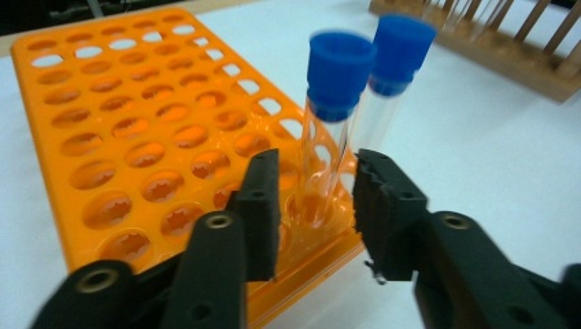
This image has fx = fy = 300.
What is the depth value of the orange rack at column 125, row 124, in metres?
Close to 0.156 m.
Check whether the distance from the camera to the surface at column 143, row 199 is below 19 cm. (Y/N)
Y
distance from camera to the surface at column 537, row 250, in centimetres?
It's 17.2 cm away.
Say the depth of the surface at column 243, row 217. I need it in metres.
0.074 m from the camera.
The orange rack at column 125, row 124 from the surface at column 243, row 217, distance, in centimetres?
Best guess: 11.6 cm.
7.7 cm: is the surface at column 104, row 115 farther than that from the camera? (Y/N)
Y
